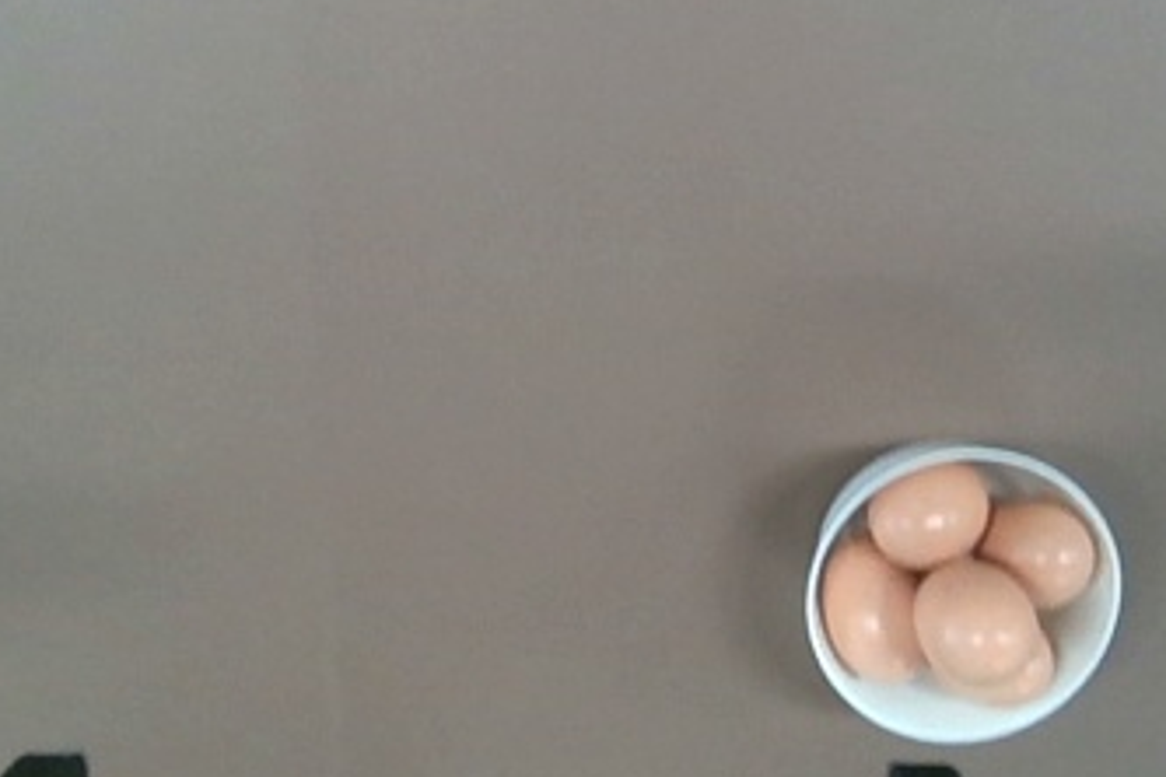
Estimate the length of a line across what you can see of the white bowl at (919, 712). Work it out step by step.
Real span ~ 11.5 cm
Edge pixels: (962, 446), (962, 743)
Span in pixels = 743 - 446 = 297 px
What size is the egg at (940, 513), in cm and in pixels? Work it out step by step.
Real span ~ 4.5 cm
Edge pixels: (874, 536), (987, 498)
Span in pixels = sqrt((987 - 874)**2 + (536 - 498)**2) = 119 px
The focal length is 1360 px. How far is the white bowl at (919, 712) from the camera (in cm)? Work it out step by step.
Distance from the camera = focal length * real span / span in pixels = 1360 * 11.5 / 297 = 52.7 cm
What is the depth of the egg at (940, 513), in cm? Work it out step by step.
Distance from the camera = focal length * real span / span in pixels = 1360 * 4.5 / 119 = 51.4 cm
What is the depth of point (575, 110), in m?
0.512
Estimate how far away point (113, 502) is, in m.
0.548
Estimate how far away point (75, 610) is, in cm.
55.9
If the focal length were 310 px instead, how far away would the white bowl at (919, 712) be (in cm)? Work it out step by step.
Distance from the camera = focal length * real span / span in pixels = 310 * 11.5 / 297 = 12.0 cm
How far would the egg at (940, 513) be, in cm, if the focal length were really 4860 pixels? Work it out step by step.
Distance from the camera = focal length * real span / span in pixels = 4860 * 4.5 / 119 = 183.8 cm
